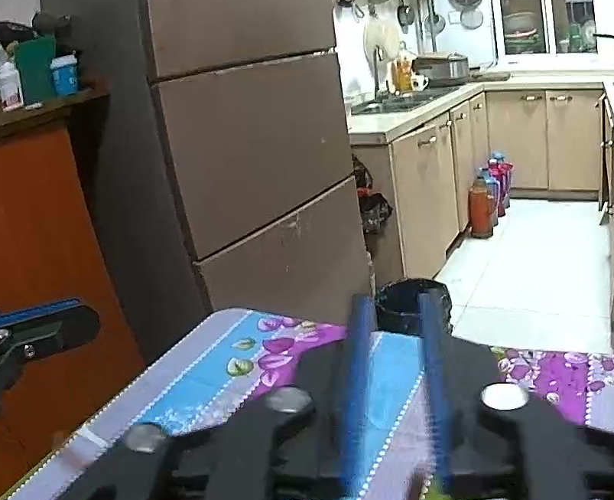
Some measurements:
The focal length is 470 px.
The estimated depth of the surface at [370, 24] from the camera is 97 in.
Judging by eye, the surface at [139, 109] is 33 in from the camera.
The distance between the lens and the surface at [348, 247] is 51 in.
The surface at [582, 50] lies at roughly 105 in from the camera.
The camera's distance to the surface at [118, 335] comes out to 41 in.
The surface at [126, 207] lies at roughly 40 in from the camera.
In camera coordinates, the surface at [324, 420] has a depth of 3 in.
